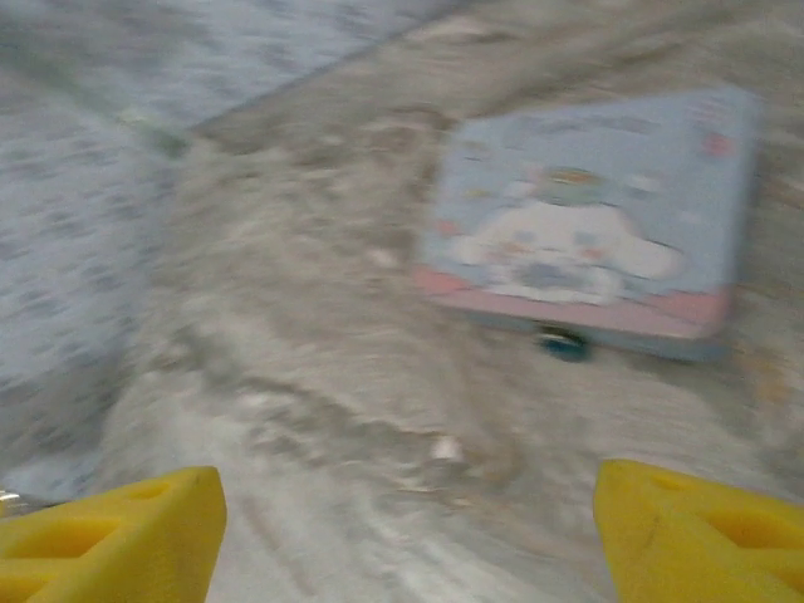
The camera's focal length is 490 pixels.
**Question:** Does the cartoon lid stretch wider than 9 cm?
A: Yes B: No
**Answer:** A

